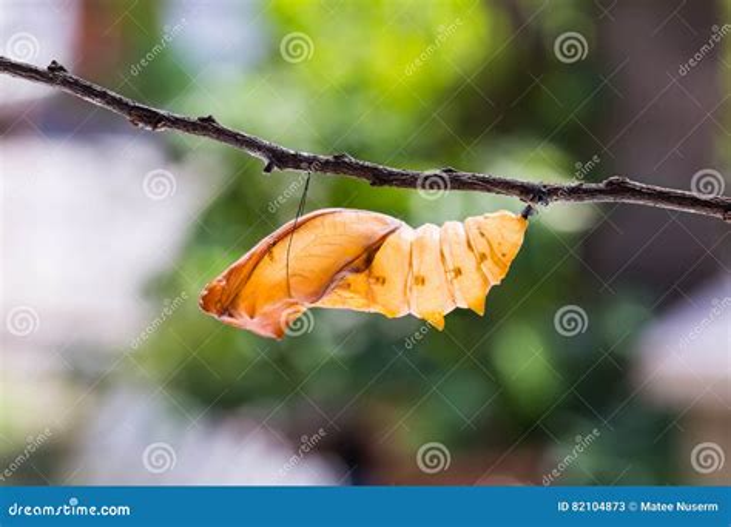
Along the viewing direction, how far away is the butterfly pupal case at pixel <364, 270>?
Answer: Roughly 15.6cm
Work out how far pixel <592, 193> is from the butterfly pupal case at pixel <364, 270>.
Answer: Roughly 2.5cm
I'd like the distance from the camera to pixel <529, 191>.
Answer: Roughly 14.3cm
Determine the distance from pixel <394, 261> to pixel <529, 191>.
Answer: Roughly 1.9cm
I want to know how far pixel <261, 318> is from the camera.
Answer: Roughly 15.4cm
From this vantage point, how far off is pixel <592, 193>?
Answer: Roughly 14.3cm
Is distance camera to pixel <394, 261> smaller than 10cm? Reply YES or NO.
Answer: NO
